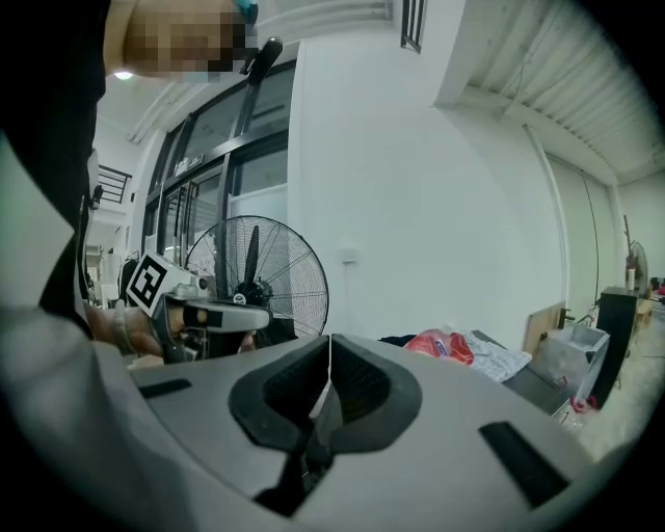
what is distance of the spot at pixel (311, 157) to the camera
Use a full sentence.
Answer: Looking through the camera, the spot at pixel (311, 157) is about 0.942 m away.
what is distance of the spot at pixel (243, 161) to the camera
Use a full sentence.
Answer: Looking through the camera, the spot at pixel (243, 161) is about 1.511 m away.
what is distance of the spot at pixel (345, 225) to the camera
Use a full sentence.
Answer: Looking through the camera, the spot at pixel (345, 225) is about 0.912 m away.
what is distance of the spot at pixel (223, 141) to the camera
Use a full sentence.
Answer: Looking through the camera, the spot at pixel (223, 141) is about 1.516 m away.
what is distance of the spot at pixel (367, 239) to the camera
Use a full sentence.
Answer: Looking through the camera, the spot at pixel (367, 239) is about 0.892 m away.
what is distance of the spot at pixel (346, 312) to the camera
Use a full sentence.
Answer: Looking through the camera, the spot at pixel (346, 312) is about 0.913 m away.
